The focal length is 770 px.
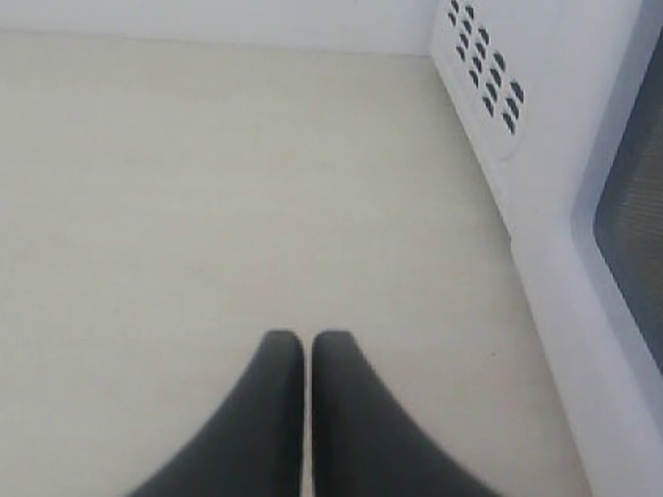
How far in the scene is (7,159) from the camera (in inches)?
19.01

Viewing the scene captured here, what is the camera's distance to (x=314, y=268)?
1.391 ft

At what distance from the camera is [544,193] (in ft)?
1.309

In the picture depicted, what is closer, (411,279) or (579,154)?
(579,154)

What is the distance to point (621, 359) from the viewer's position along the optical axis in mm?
321

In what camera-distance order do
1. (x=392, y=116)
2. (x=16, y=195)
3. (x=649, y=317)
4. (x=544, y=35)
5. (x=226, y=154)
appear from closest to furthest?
(x=649, y=317)
(x=544, y=35)
(x=16, y=195)
(x=226, y=154)
(x=392, y=116)

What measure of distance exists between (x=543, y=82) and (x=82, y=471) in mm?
288

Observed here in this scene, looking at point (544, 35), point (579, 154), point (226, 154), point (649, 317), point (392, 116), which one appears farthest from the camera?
point (392, 116)

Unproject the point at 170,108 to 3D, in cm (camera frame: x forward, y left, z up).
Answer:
(55.7, 11.8, 10.2)

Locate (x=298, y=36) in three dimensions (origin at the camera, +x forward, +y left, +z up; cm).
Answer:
(64.9, 2.8, 18.0)

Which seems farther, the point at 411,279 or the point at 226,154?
the point at 226,154

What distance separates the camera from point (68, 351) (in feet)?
1.179

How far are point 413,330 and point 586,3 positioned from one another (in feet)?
0.575

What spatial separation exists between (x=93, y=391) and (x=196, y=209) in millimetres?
146

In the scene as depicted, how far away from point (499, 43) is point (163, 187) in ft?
0.742

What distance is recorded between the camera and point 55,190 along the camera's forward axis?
0.461m

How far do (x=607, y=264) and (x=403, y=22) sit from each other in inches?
14.21

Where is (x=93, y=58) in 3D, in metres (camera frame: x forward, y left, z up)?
(0.613, 0.192, 0.153)

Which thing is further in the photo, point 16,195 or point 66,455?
point 16,195

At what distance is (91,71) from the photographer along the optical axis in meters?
0.594

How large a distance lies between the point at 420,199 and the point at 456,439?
0.616 feet

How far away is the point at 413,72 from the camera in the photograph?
64.4 cm

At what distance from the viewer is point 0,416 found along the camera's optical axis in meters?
0.327
